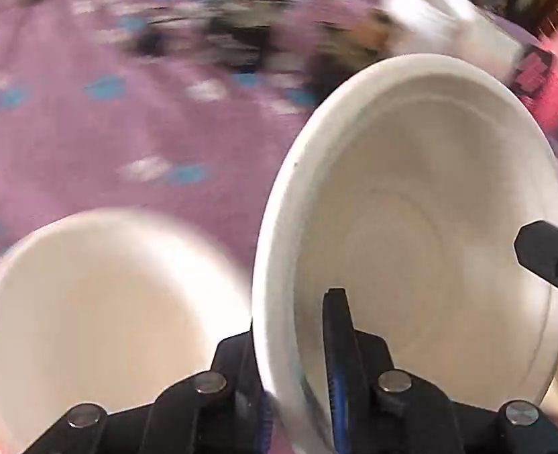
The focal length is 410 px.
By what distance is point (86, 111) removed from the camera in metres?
0.29

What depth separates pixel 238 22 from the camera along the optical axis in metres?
0.30

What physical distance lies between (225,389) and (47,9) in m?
0.41

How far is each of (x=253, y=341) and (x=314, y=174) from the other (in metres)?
0.04

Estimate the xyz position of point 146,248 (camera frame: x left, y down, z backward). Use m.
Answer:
(0.071, 0.012, -0.214)

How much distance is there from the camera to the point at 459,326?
0.493ft

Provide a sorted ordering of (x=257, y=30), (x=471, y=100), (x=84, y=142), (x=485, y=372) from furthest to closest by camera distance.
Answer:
(x=257, y=30), (x=84, y=142), (x=485, y=372), (x=471, y=100)

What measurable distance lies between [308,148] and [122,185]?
215 mm

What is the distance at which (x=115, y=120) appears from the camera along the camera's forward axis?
29.4 cm

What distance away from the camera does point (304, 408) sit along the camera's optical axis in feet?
0.30

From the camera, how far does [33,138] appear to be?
26.7 centimetres

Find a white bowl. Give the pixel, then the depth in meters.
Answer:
(409, 225), 0.146 meters

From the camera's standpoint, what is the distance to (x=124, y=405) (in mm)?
215

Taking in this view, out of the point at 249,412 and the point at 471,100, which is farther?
the point at 471,100

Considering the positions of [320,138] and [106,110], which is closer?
[320,138]

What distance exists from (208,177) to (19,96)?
178 millimetres

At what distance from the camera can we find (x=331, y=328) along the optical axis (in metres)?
0.10

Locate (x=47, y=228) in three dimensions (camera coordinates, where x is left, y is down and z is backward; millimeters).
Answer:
(122, 3, -193)
